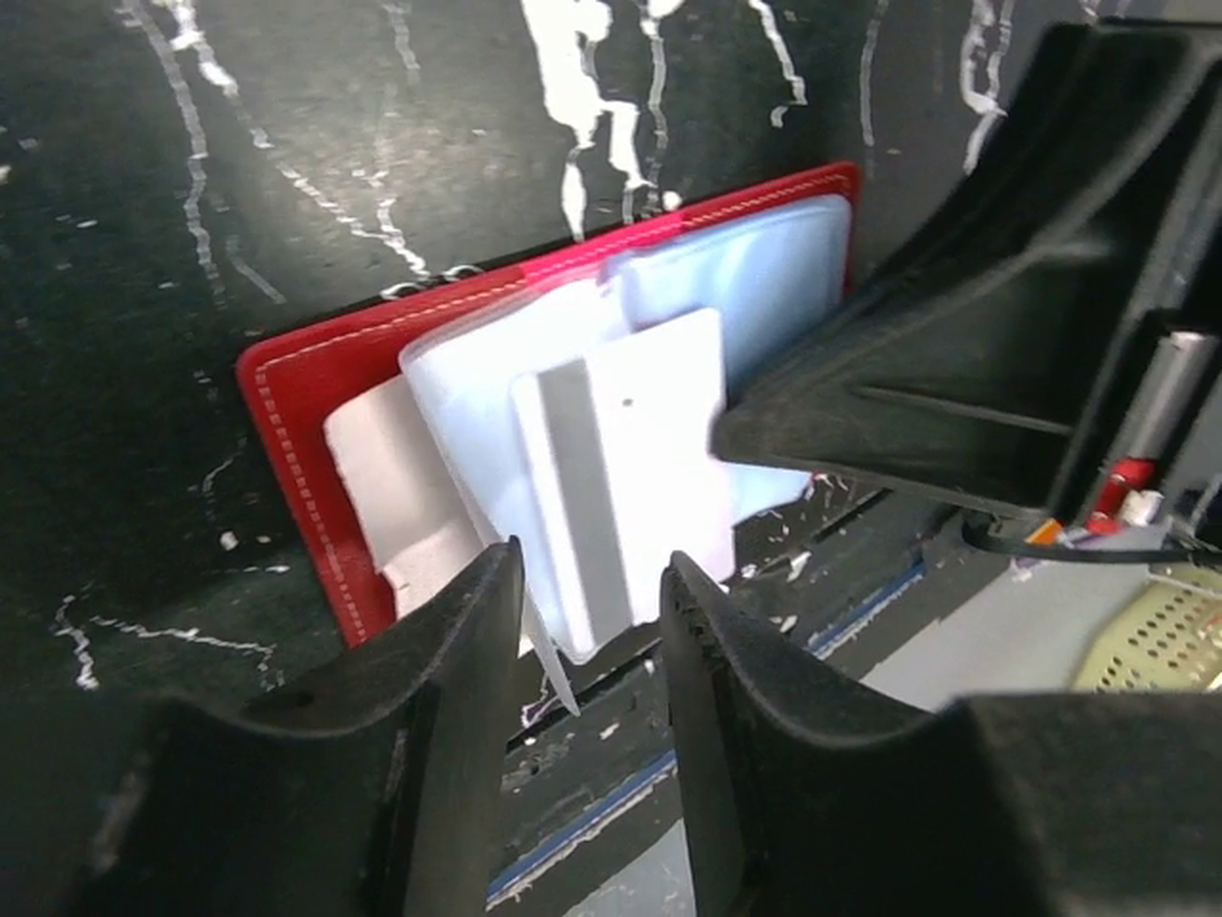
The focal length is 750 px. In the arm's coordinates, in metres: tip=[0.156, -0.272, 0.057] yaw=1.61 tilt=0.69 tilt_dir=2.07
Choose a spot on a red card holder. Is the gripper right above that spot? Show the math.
Red card holder: pixel (298, 373)
Going straight down, the gripper lands at: (507, 484)
Gap right in the picture ≈ -0.038 m
Gap up in the picture ≈ 0.036 m
Picture right, in the arm's axes = (cos(yaw), sin(yaw)) = (cos(1.61), sin(1.61)) = (-0.039, 0.999)
Picture up, in the arm's axes = (-sin(yaw), cos(yaw)) = (-0.999, -0.039)
Move = gap right × picture right + gap up × picture up = -0.038 × (-0.039, 0.999) + 0.036 × (-0.999, -0.039) = (-0.034, -0.039) m
Target = tip + move = (0.156, -0.272) + (-0.034, -0.039) = (0.122, -0.311) m
Distance to move = √((-0.034)² + (-0.039)²) = 0.052 m
Lined up (within 0.02 m)? 0.052 ≥ 0.02, so no
